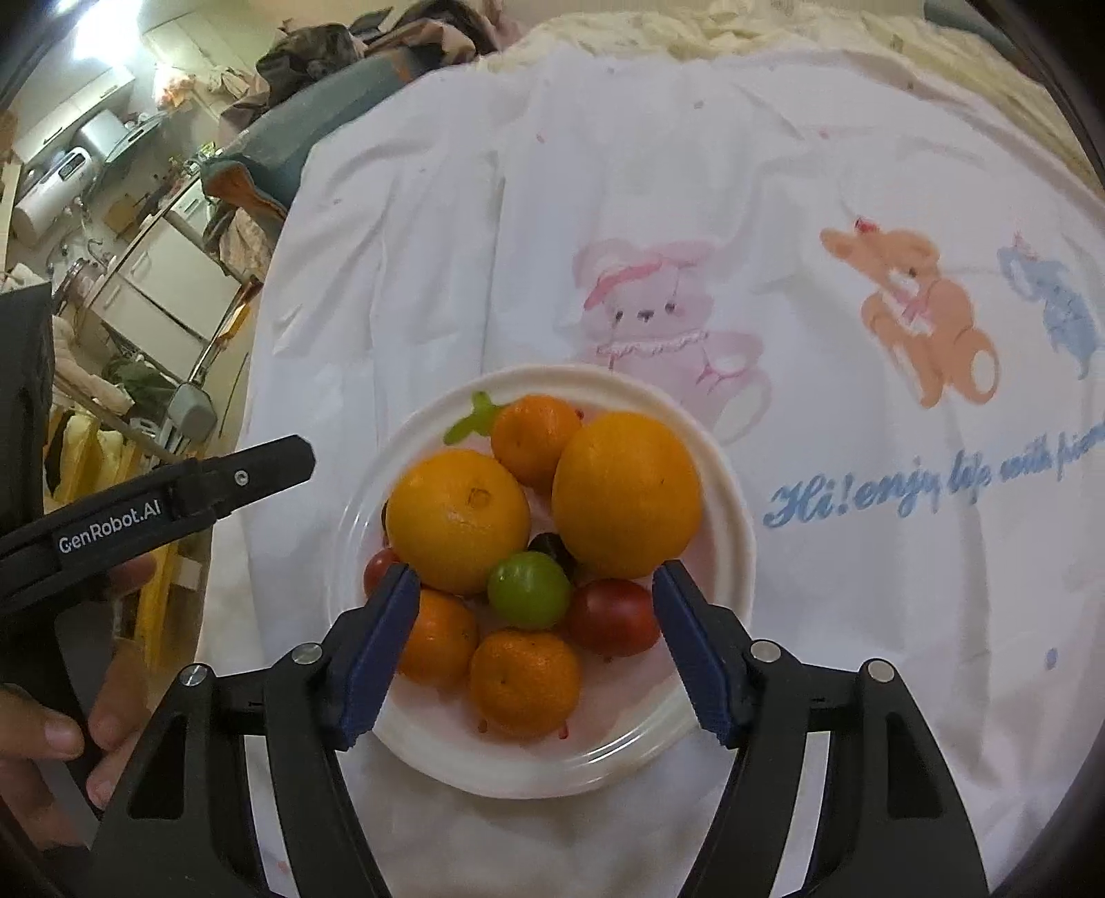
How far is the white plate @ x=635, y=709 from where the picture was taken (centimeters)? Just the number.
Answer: 13.8
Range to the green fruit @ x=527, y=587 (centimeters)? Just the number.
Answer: 15.0
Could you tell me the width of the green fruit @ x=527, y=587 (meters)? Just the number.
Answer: 0.031
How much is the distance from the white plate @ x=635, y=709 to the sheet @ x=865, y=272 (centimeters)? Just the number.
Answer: 25.2
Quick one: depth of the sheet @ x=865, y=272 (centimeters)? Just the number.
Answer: 17.1
